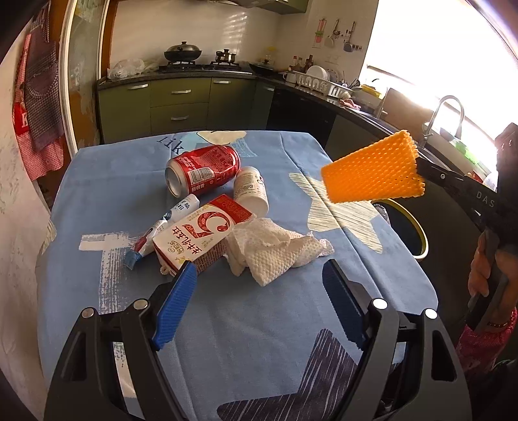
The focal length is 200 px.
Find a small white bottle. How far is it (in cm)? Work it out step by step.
Location: (251, 191)
Edges: (233, 196), (265, 189)
Size in pixels = sqrt((265 - 233)^2 + (196 - 189)^2) = 33 px
Physical size ≈ 4.5 cm
Distance from the camera = focal length * physical size / size in pixels = 200 * 4.5 / 33 = 27.3 cm
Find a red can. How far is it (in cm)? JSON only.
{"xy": [202, 170], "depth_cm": 26.8}
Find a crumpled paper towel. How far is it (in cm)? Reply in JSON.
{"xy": [275, 249], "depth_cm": 21.4}
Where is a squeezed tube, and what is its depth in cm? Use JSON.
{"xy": [162, 227], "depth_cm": 21.6}
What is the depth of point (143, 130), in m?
1.27
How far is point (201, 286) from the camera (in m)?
0.20
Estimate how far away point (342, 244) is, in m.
0.29
